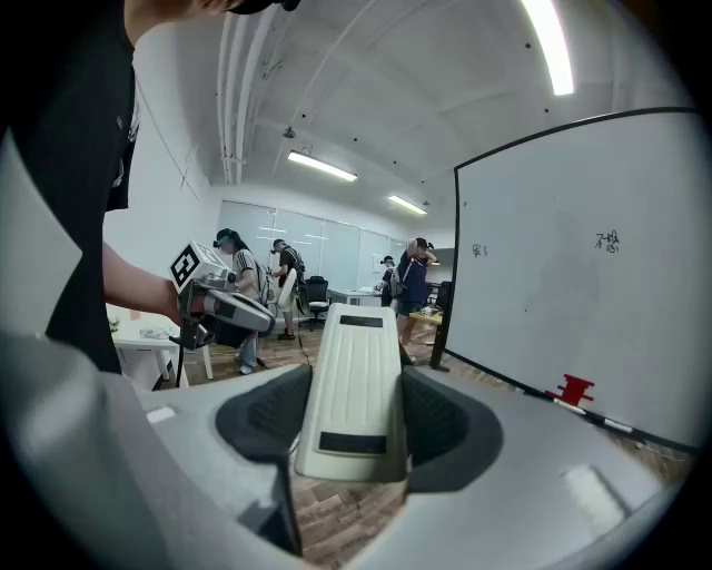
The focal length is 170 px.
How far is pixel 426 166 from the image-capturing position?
144.17 inches

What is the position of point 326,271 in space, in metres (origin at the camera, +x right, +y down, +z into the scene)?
(-0.825, -0.405, 4.488)

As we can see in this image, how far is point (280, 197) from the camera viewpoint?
3.640 metres

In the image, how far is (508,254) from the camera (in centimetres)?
51.3

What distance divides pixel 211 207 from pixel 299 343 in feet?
11.142

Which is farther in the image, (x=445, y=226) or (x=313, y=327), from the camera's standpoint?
(x=445, y=226)

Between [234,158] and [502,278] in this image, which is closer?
[502,278]

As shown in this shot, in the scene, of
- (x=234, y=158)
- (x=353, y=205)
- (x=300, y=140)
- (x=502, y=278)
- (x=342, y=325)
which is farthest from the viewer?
(x=353, y=205)

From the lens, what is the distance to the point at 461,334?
69.2 centimetres

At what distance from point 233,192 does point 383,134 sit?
3.475m

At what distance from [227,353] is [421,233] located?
250.98 inches

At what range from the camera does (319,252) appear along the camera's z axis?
4356mm

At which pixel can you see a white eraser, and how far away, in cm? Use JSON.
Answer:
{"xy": [356, 384], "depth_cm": 8.6}

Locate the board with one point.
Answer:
(589,278)

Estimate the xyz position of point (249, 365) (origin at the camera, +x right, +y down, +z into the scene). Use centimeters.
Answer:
(-133.4, 98.9, 177.8)

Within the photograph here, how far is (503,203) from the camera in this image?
20.37 inches

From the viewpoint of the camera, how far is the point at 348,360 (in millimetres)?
95

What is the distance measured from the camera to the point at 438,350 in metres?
0.796

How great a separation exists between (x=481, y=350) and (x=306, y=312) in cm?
347.3
